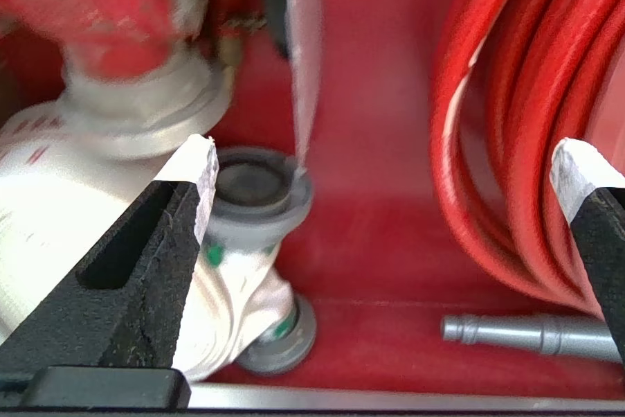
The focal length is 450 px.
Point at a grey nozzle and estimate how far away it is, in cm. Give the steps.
Pixel: (529, 334)
Endpoints: (530, 350), (534, 316)
Size in the image = sqrt((534 - 530)^2 + (350 - 316)^2) = 34 px
Actual size ≈ 3.7 cm
Depth = focal length * actual size / size in the image = 450 * 3.7 / 34 = 49.0 cm
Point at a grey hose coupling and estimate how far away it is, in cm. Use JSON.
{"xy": [256, 187], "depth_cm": 37.3}
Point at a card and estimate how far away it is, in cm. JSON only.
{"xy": [302, 58], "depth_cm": 21.9}
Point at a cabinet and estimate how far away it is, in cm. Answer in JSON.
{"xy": [378, 94], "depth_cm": 38.5}
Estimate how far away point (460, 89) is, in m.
0.260
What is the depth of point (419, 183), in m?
0.449
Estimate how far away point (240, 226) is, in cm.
33.9
